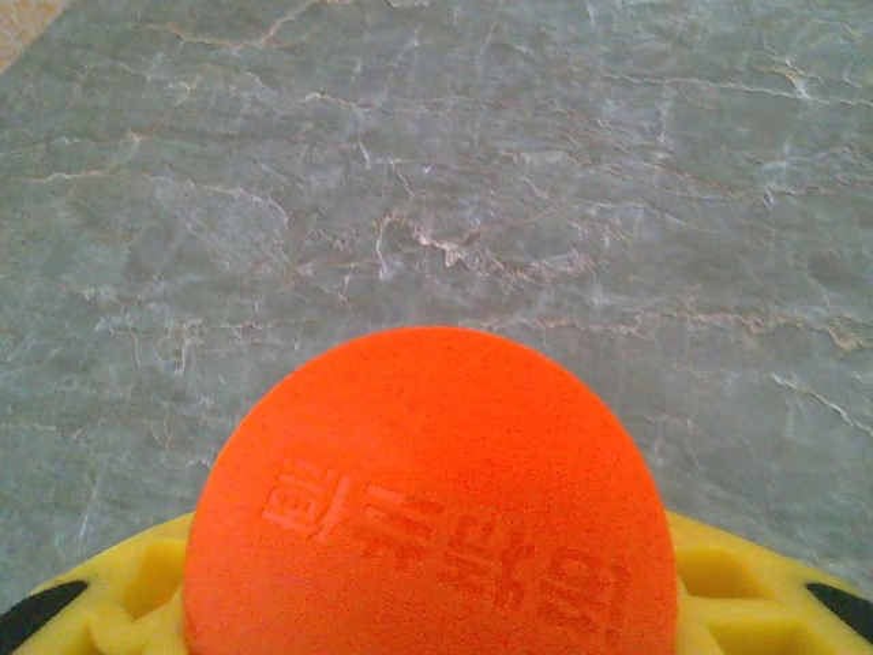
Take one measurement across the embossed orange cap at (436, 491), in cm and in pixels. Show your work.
Real span ≈ 4.7 cm
Edges: (203, 491), (656, 491)
Apparent span = 656 − 203 = 453 px
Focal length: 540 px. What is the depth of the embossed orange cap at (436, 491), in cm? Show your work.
Depth = focal length × real span ÷ apparent span = 540 × 4.7 ÷ 453 = 5.6 cm
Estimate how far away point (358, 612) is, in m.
0.050
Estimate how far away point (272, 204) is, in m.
0.223
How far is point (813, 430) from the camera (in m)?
0.151
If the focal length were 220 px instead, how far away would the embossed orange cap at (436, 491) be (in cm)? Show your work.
Depth = focal length × real span ÷ apparent span = 220 × 4.7 ÷ 453 = 2.3 cm
